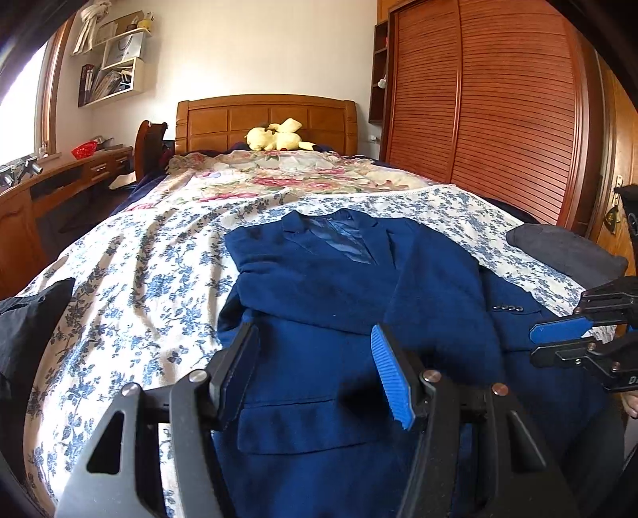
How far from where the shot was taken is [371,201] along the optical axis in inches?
29.70

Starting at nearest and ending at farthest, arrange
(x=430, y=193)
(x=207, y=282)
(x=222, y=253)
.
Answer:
(x=207, y=282) < (x=222, y=253) < (x=430, y=193)

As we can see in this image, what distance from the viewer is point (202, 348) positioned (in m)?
0.232

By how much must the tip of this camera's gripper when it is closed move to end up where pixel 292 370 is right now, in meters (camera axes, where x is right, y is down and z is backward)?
(-0.021, 0.058, -0.068)

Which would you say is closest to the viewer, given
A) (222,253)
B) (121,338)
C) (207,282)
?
(121,338)

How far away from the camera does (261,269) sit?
12.98 inches

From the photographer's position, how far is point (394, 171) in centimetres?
106.3

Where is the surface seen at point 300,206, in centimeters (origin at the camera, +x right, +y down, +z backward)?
(-4.4, -16.5, -68.1)

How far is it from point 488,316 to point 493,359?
0.079 m

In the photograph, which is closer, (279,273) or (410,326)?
(410,326)

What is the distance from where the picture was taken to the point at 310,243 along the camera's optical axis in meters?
0.464

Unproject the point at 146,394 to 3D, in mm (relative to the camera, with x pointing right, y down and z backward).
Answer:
(-59, 45, -60)

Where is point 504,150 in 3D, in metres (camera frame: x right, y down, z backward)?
(0.814, -0.492, -0.736)

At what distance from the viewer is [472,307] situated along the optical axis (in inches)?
10.63

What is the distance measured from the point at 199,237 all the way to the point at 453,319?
1.531 feet

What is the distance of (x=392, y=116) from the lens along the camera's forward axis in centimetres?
149.0

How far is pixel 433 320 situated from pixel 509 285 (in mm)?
215

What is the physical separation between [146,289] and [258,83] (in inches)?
75.09

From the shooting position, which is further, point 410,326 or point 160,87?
point 160,87

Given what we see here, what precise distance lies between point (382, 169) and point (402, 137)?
0.543m

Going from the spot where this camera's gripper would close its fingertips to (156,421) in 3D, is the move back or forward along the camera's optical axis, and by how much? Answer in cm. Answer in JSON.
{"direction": "back", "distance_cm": 7.4}

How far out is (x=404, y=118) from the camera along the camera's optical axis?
1.375m

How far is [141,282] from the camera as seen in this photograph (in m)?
0.318

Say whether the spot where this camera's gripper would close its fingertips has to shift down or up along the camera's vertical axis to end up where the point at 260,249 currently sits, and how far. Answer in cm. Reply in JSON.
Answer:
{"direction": "up", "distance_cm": 5.9}

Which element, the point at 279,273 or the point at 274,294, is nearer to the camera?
the point at 274,294

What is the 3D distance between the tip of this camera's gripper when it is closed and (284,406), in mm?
83

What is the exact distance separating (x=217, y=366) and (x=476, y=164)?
1.268 meters
